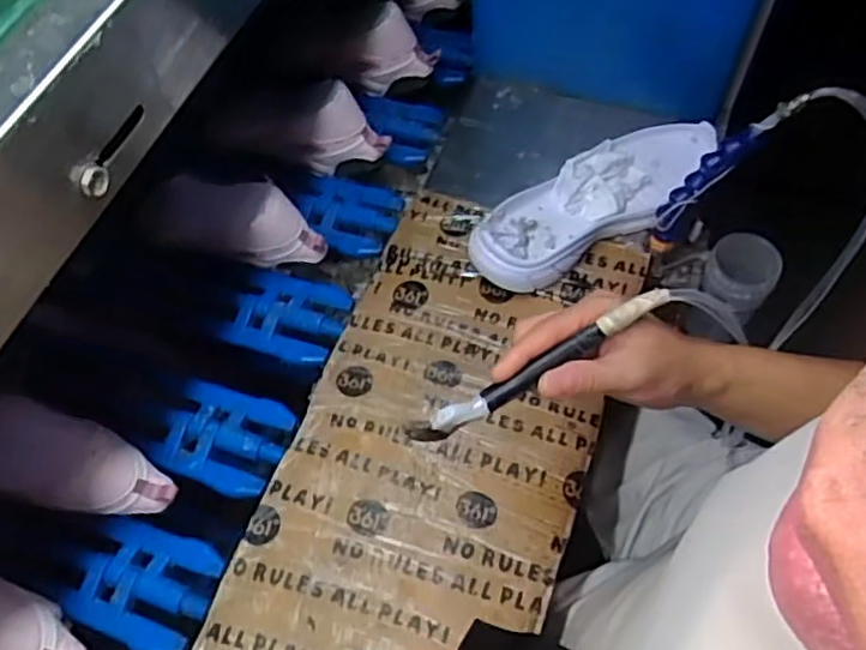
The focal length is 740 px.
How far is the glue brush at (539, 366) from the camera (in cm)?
46.0
